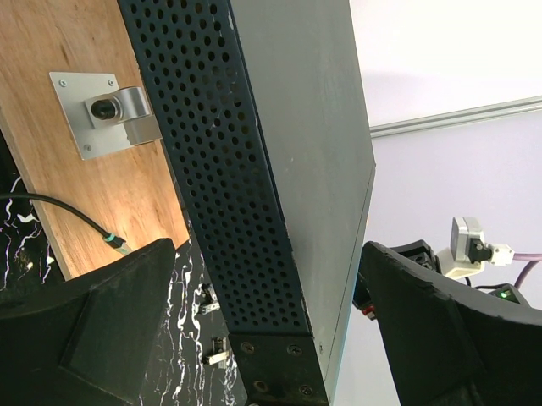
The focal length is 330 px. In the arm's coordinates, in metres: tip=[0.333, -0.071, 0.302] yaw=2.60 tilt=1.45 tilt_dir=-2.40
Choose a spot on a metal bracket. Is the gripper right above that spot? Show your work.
Metal bracket: pixel (110, 118)
Where the gripper would land: (268, 248)
Gap right in the image ≈ 0.090 m (measured parallel to the ground, though from here the point appears left of the landing spot)
Gap up in the image ≈ 0.203 m
Image right, in the arm's axes = (cos(yaw), sin(yaw)) = (cos(2.60), sin(2.60)) = (-0.857, 0.516)
Image up, in the arm's axes = (-sin(yaw), cos(yaw)) = (-0.516, -0.857)
Move = gap right * image right + gap up * image up = 0.090 * (-0.857, 0.516) + 0.203 * (-0.516, -0.857) = (-0.182, -0.128) m
Goal = tip + move = (0.333, -0.071) + (-0.182, -0.128) = (0.151, -0.199) m
Distance to move = sqrt((-0.182)^2 + (-0.128)^2) = 0.223 m
Lined up (within 0.02 m)? 0.223 >= 0.02, so no
